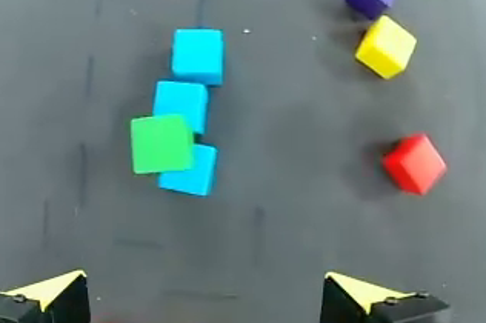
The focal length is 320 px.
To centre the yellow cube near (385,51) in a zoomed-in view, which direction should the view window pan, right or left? right
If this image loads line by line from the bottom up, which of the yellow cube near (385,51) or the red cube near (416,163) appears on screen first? the red cube
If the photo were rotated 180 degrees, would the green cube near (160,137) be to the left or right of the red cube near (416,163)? right
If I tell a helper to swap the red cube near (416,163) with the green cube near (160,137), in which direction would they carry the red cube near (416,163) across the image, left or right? left
